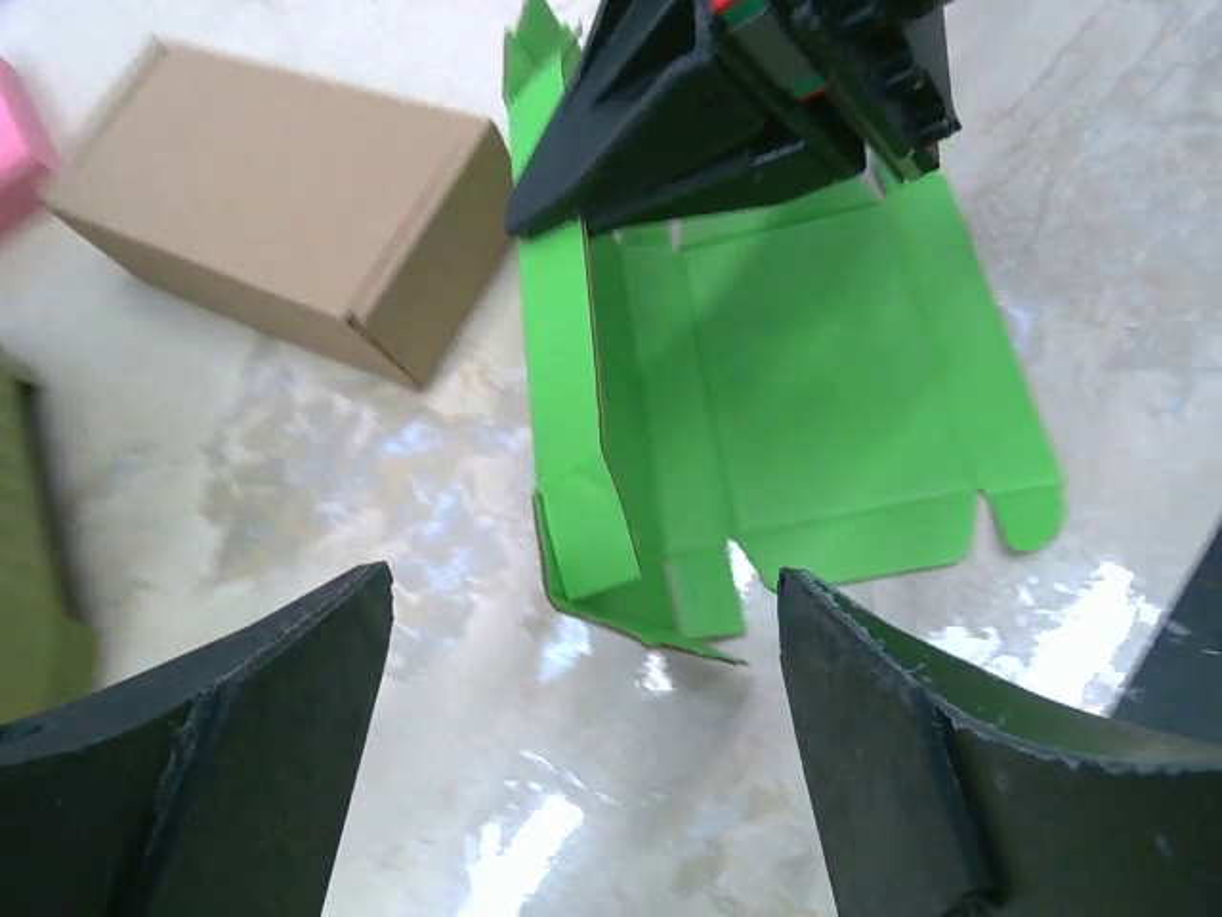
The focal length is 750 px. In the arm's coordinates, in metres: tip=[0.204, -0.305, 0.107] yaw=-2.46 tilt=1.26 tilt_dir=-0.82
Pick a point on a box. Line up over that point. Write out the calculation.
Box: pixel (329, 214)
Spot straight below the gripper: (593, 598)
Offset right in the picture ≈ -0.107 m
Offset up in the picture ≈ 0.149 m
Picture right, in the arm's axes = (cos(yaw), sin(yaw)) = (cos(-2.46), sin(-2.46)) = (-0.777, -0.630)
Picture up, in the arm's axes = (-sin(yaw), cos(yaw)) = (0.630, -0.777)
Move = offset right * picture right + offset up * picture up = -0.107 * (-0.777, -0.630) + 0.149 * (0.630, -0.777) = (0.177, -0.048) m
Goal = tip + move = (0.204, -0.305) + (0.177, -0.048) = (0.381, -0.353) m
Distance to move = sqrt(0.177^2 + (-0.048)^2) = 0.183 m
Lined up already (within 0.02 m)? 0.183 >= 0.02, so no
